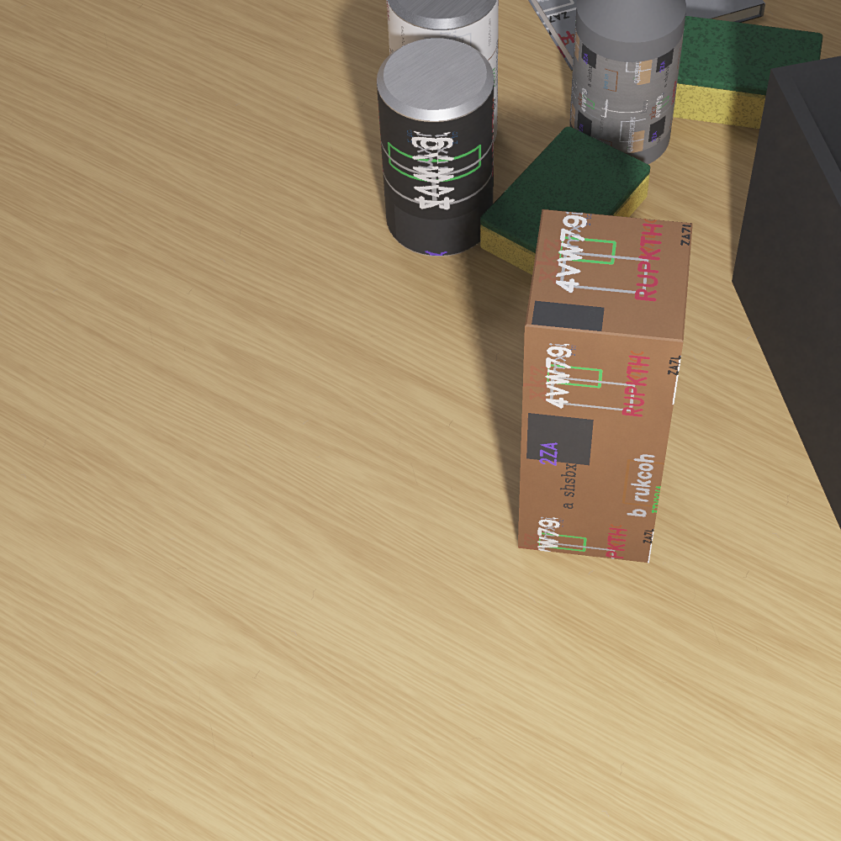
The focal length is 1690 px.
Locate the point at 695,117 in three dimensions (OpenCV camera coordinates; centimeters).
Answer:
(17.7, -19.5, 108.4)

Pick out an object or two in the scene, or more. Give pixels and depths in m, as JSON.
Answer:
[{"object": "can", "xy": [436, 145], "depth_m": 0.946}, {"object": "box", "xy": [600, 381], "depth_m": 0.776}]

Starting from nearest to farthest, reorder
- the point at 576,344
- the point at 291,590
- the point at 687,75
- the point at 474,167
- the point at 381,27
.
1. the point at 576,344
2. the point at 291,590
3. the point at 474,167
4. the point at 687,75
5. the point at 381,27

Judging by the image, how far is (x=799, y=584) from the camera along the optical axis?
2.918 ft

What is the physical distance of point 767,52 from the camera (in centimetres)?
107.1

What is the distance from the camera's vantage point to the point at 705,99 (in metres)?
1.07

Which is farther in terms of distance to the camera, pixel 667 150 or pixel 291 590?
pixel 667 150

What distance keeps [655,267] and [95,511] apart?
0.35 m

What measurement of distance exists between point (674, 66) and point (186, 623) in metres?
0.44

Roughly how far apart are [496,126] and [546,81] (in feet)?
0.21

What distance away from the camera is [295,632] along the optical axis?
0.88m

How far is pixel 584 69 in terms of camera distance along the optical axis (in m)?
1.01

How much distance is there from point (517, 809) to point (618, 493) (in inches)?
6.44

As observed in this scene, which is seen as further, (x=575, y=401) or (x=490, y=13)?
(x=490, y=13)

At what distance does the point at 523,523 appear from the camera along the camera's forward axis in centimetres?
88.6

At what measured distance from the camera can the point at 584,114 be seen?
104.3 cm

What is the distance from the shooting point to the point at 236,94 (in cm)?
111.6

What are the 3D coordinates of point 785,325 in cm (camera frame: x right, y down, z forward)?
(20.1, -5.2, 93.1)
